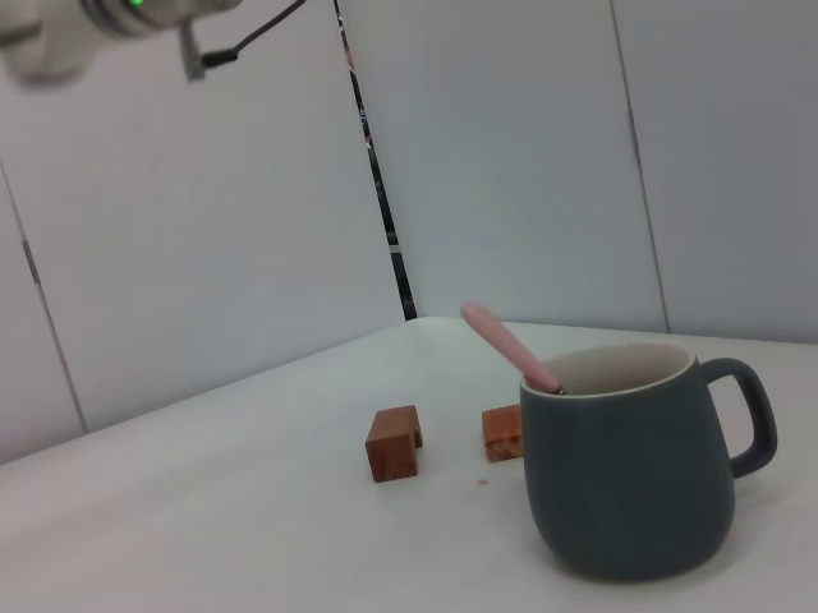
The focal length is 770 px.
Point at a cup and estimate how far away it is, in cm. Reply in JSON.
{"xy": [632, 471], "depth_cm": 33.0}
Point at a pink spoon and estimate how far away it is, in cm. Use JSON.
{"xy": [538, 373], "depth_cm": 37.6}
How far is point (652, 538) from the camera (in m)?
0.334
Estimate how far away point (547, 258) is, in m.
0.800
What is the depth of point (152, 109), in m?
0.838
